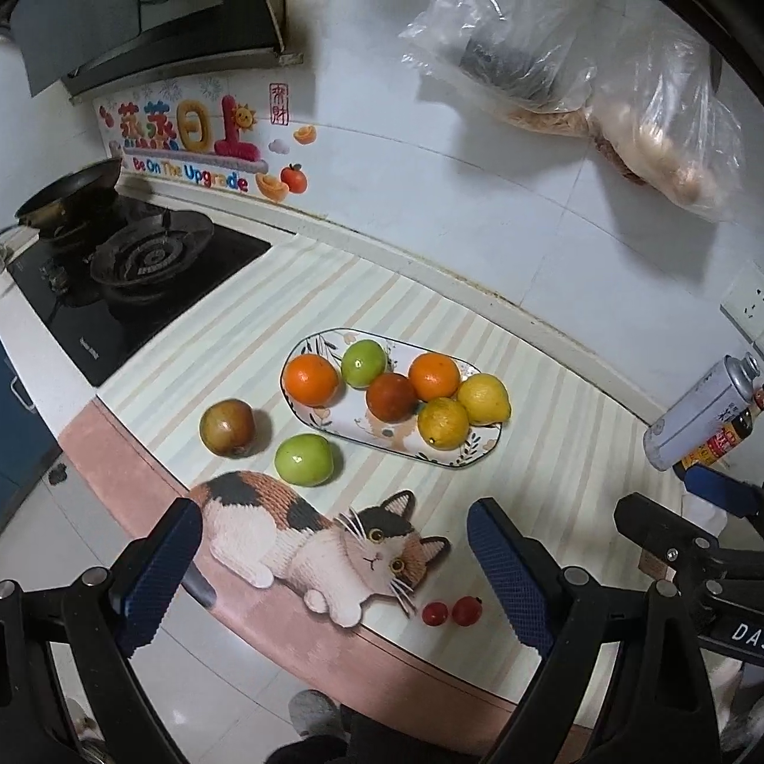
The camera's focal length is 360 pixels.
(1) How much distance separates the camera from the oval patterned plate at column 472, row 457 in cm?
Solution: 39.1
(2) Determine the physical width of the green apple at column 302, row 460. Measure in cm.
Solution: 6.5
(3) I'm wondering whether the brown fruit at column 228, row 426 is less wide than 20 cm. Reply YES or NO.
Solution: YES
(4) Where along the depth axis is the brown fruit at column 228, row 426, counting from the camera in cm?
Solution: 36.6
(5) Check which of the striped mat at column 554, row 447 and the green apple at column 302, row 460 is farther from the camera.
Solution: striped mat
